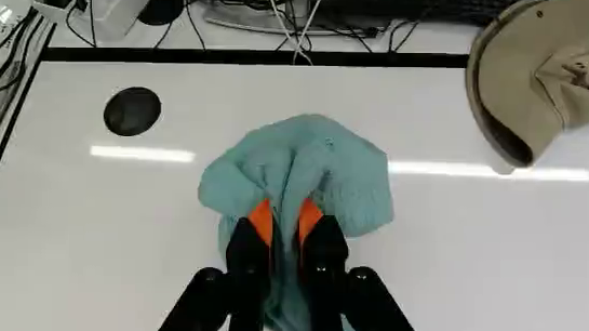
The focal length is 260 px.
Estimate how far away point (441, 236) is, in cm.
34.6
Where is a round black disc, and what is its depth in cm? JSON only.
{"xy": [133, 110], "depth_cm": 40.5}
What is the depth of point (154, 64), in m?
0.437
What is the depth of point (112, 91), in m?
0.418
